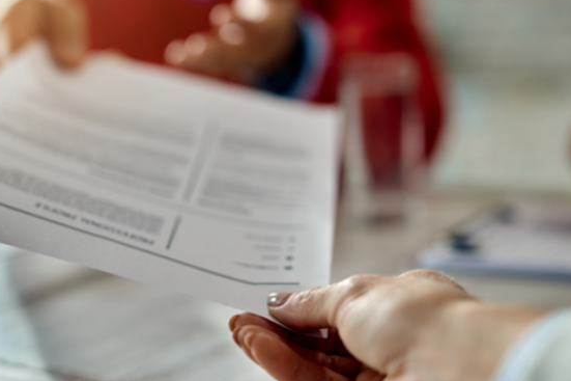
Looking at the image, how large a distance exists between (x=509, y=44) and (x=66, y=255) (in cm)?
308

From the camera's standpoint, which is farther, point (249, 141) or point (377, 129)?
point (377, 129)

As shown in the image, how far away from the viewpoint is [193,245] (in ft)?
0.93

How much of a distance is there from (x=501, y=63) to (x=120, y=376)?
3055 millimetres

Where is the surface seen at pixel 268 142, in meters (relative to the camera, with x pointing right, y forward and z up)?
(-0.01, 0.48, 0.04)

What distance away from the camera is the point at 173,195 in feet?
1.12

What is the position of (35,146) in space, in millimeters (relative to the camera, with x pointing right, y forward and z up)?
(-146, 349, 26)

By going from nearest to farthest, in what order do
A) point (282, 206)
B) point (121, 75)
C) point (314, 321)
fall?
1. point (314, 321)
2. point (282, 206)
3. point (121, 75)

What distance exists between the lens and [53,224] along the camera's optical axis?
27 cm

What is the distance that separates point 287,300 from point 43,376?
0.14 metres

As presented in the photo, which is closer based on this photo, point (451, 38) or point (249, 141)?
point (249, 141)

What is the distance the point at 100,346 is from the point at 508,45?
3031 millimetres

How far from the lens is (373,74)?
665 mm

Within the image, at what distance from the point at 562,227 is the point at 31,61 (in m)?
0.51

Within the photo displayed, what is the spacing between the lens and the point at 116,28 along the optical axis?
1.19m

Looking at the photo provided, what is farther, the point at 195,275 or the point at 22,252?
the point at 22,252

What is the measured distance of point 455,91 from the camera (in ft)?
10.3

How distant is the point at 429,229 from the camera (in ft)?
2.03

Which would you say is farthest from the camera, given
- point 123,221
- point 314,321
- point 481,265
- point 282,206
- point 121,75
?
point 121,75

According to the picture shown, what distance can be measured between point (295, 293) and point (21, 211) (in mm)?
132

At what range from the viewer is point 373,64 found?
67 cm

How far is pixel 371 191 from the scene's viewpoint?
2.19 ft

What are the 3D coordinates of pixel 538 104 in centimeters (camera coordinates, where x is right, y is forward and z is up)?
(126, 296, 43)
